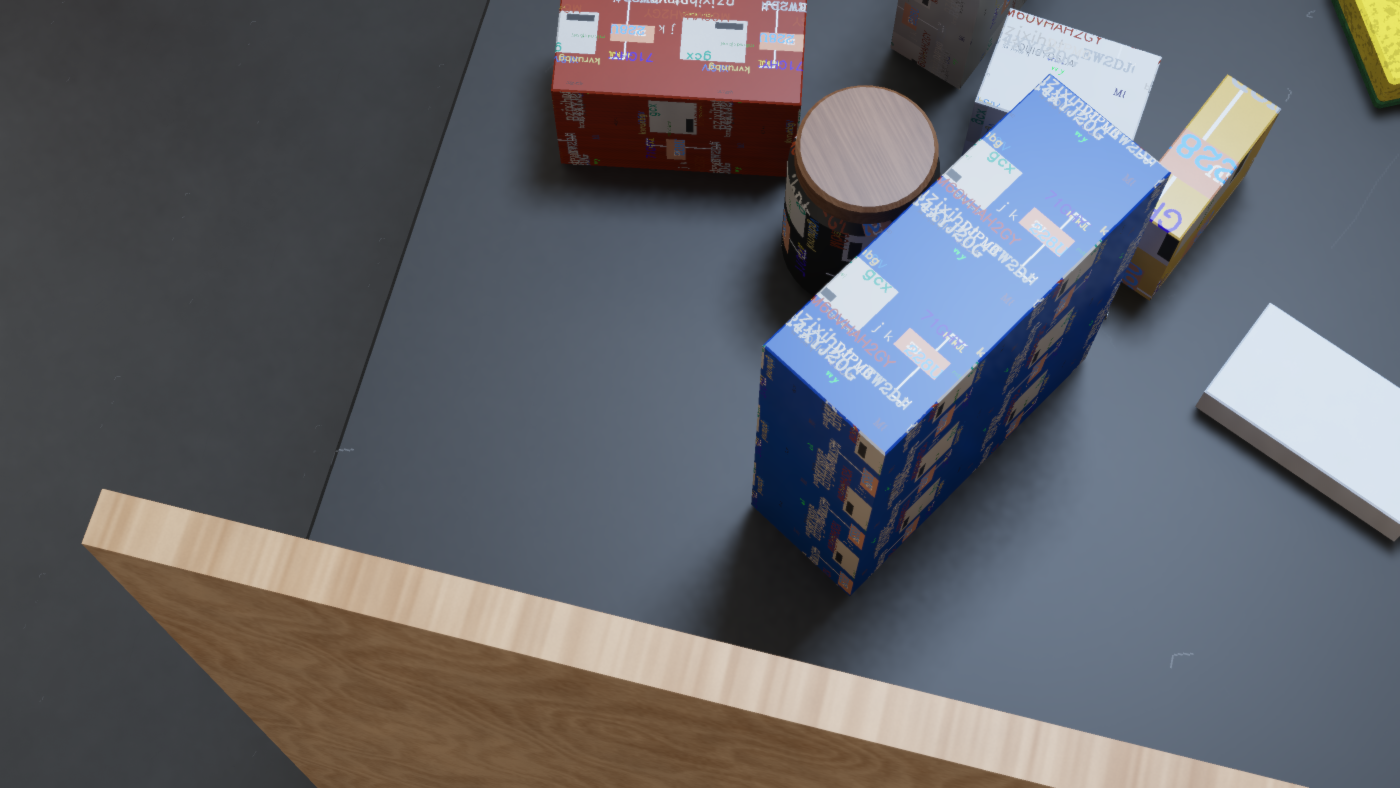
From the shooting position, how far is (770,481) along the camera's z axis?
884 millimetres

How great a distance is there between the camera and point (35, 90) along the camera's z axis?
75.47 inches

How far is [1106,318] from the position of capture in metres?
0.964

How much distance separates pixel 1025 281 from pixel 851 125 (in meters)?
0.154

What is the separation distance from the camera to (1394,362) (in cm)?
96.2

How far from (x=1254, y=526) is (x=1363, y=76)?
0.795 ft

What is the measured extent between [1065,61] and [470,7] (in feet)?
3.615

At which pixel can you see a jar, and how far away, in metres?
(852,178), 0.881 metres

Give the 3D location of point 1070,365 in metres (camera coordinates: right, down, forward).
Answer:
(0.169, -0.013, 0.939)

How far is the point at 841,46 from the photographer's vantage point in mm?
1023

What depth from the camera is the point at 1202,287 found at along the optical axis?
975 millimetres

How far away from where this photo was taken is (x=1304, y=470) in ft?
3.057

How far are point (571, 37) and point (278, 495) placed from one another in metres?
0.921

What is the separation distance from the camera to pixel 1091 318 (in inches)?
34.98

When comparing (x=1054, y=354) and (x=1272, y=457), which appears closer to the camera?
(x=1054, y=354)

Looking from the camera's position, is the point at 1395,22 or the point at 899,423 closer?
the point at 899,423

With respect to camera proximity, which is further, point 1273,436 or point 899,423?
point 1273,436

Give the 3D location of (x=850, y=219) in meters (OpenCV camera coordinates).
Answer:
(0.065, -0.075, 0.886)
